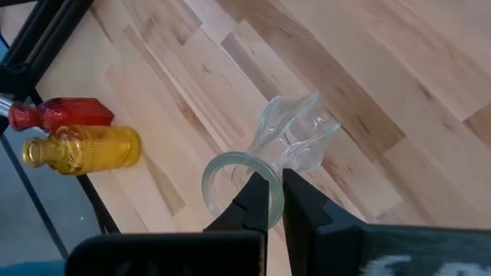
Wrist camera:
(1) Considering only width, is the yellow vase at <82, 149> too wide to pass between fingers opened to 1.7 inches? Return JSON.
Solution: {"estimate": true}
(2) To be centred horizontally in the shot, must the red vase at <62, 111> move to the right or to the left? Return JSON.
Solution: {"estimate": "right"}
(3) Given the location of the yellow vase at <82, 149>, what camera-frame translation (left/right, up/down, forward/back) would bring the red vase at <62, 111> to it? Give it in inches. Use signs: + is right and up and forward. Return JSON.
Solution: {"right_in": 2.0, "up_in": -2.0, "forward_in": -1.4}
